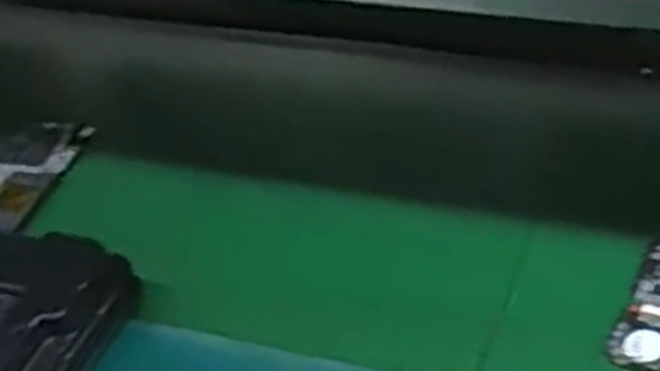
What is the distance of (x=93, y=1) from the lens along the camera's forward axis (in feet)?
2.77

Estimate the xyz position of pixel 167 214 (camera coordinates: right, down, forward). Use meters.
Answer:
(-0.102, 0.019, 0.639)

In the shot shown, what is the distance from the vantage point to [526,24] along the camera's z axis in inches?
26.99

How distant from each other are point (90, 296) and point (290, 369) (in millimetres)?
126

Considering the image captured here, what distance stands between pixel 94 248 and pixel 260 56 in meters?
0.32

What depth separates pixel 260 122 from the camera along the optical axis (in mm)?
822

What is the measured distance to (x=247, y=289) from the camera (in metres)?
0.59

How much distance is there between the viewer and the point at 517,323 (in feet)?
1.68

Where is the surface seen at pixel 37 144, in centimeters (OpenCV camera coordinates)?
(-19.7, -2.8, 70.0)

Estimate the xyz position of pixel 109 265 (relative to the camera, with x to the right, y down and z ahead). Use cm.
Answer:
(-11.6, 4.3, 53.9)

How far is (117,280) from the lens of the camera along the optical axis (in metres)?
0.54

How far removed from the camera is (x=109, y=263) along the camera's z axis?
538mm

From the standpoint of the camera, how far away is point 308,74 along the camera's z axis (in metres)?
0.80

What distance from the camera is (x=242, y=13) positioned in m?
0.80
